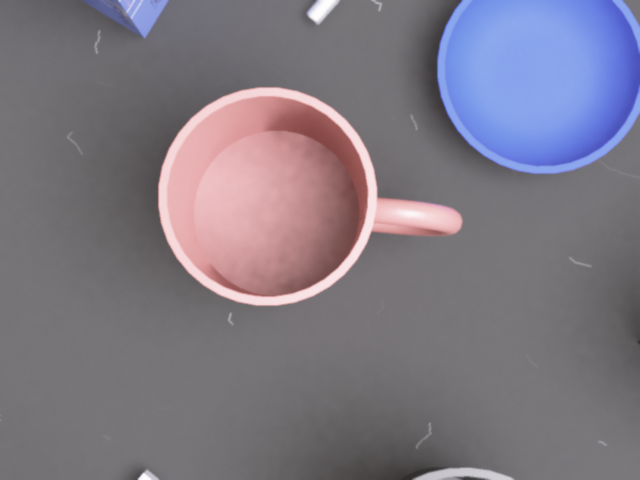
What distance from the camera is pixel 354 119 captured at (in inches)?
21.21

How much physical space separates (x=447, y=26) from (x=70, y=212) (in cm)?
18.7

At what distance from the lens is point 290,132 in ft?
1.753

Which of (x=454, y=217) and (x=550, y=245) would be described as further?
(x=550, y=245)

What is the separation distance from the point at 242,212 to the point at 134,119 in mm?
65

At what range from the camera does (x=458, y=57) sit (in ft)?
1.735

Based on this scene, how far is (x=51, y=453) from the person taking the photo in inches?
20.94

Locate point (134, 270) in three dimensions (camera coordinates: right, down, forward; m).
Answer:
(-0.083, 0.014, 0.536)

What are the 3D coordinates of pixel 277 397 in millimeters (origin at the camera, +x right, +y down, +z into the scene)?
(-19, 70, 533)

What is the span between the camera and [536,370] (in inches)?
21.02

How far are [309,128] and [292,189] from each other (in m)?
0.039

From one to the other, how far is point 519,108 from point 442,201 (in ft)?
0.177

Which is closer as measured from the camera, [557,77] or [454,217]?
[454,217]

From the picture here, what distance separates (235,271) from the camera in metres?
0.532

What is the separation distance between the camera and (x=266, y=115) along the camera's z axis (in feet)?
1.599

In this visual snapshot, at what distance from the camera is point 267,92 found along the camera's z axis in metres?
0.439
